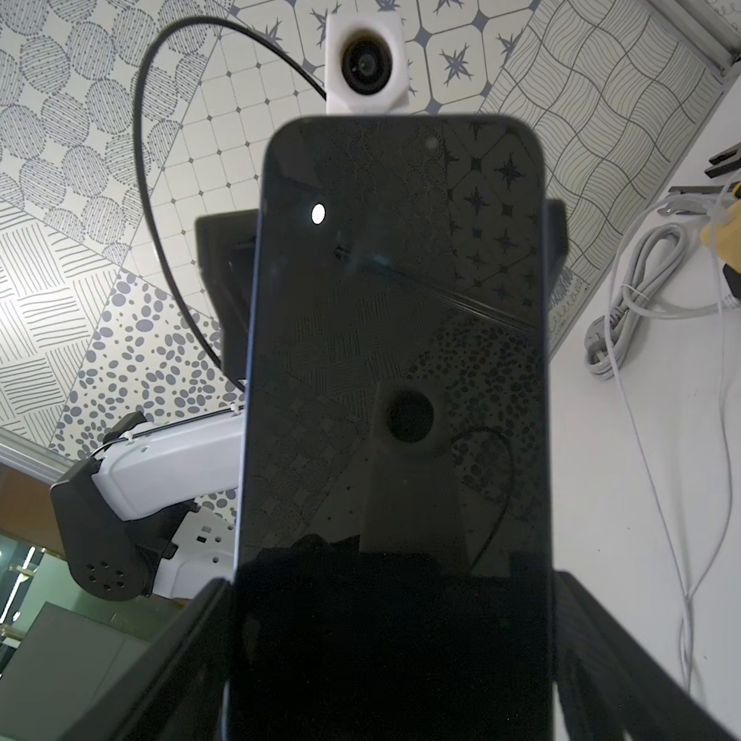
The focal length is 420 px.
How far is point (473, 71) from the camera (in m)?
0.600
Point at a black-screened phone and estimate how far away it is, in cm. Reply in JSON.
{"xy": [393, 575], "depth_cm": 8.7}
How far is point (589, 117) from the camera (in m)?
0.631
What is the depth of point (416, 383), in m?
0.090
